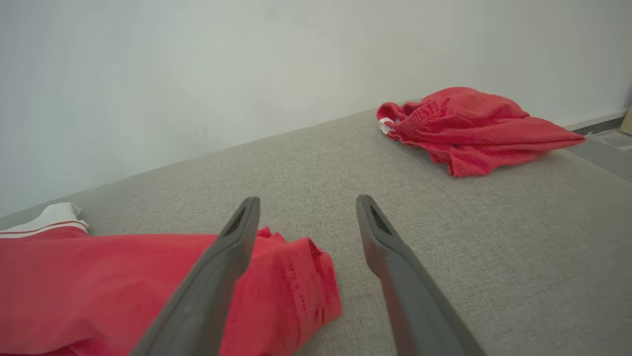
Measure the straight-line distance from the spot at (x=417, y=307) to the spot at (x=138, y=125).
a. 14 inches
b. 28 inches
b. 28 inches
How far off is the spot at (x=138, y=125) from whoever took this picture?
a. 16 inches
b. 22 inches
b. 22 inches
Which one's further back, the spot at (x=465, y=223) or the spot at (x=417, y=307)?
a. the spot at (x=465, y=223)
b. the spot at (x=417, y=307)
a. the spot at (x=465, y=223)
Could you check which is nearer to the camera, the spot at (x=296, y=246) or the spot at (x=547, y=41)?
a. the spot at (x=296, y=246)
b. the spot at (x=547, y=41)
a. the spot at (x=296, y=246)
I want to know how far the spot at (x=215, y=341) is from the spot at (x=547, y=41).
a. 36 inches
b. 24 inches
a. 36 inches
